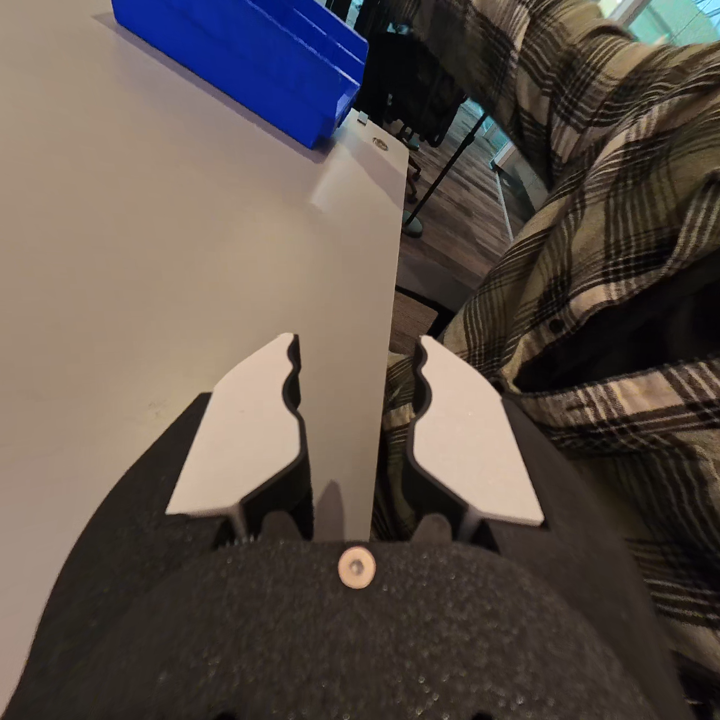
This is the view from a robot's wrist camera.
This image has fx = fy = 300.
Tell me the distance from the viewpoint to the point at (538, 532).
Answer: 0.059 meters.
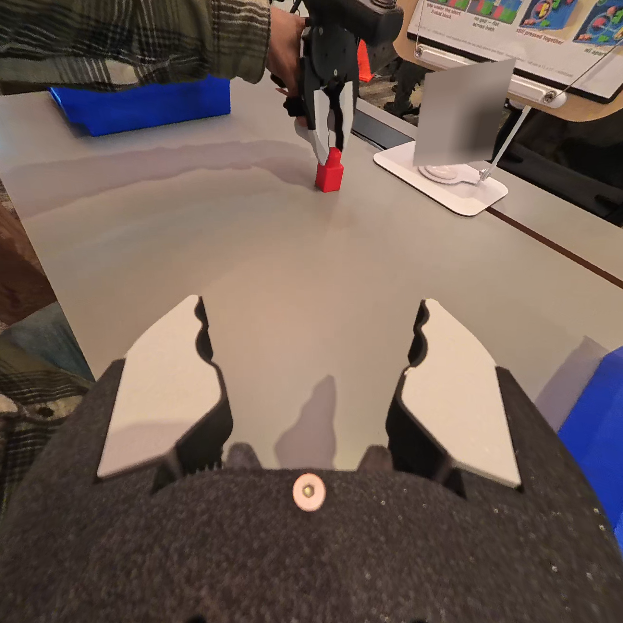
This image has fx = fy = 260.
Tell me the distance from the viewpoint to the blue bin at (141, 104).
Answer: 0.456 meters.
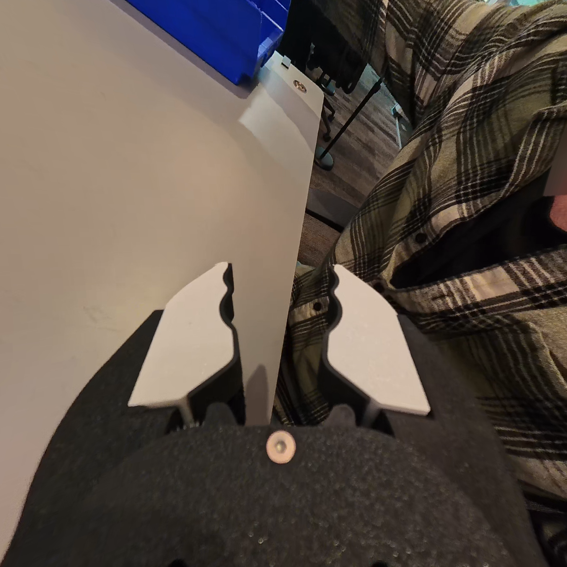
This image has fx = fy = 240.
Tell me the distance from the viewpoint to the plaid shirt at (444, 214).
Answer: 0.228 meters.
